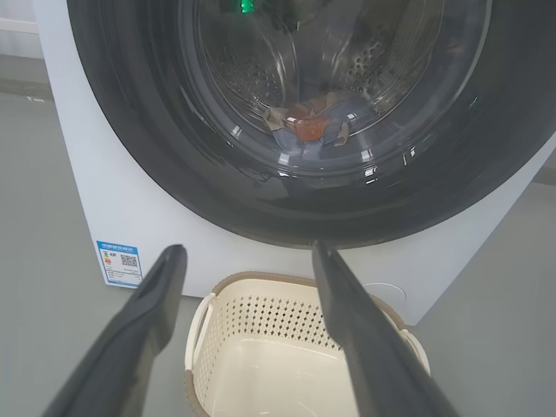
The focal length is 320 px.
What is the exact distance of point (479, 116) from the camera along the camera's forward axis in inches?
12.53

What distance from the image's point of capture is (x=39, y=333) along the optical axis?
1.588 feet

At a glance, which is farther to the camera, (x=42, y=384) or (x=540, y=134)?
(x=42, y=384)

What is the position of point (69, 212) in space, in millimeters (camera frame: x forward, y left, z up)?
(684, 469, -10)

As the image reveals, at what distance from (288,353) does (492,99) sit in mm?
466

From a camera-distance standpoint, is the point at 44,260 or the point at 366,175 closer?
the point at 366,175

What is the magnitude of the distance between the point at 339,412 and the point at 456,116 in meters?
0.44

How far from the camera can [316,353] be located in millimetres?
557

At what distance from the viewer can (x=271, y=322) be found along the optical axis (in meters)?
0.54

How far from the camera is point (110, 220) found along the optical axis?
457 millimetres

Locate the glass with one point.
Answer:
(322, 67)

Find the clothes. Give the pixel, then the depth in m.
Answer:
[306,125], 0.408 m

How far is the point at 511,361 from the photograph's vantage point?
0.59 meters

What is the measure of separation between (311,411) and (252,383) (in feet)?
0.32

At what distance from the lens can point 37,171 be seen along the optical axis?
2.518 ft

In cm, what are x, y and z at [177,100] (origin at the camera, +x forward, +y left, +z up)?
(33.1, 10.8, 11.6)

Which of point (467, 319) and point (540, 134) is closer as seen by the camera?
point (540, 134)

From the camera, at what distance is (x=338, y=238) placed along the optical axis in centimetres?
40.0

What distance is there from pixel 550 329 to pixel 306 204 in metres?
0.63
